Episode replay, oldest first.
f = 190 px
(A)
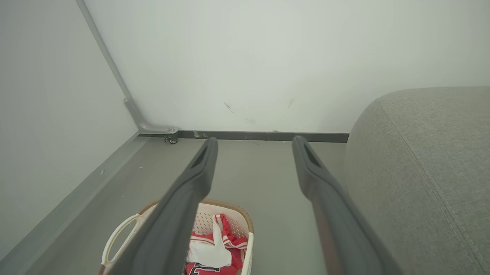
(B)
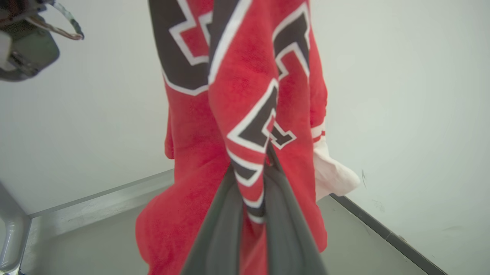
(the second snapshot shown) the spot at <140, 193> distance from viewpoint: 766 mm.
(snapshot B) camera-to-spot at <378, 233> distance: 707 mm.
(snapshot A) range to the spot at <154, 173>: 823 mm.
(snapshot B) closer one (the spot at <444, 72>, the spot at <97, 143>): The spot at <444, 72>.
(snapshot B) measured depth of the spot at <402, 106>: 552 mm.
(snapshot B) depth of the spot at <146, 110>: 615 mm.
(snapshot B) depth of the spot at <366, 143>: 666 mm.
